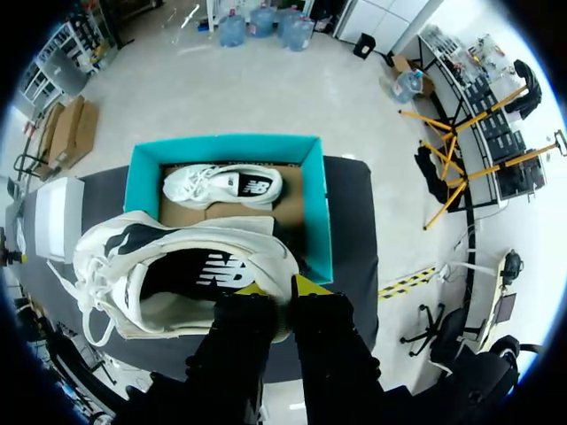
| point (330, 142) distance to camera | 1.4 meters |
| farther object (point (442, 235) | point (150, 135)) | point (442, 235) |
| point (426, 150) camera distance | 1.6 meters |
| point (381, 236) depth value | 1.4 meters |
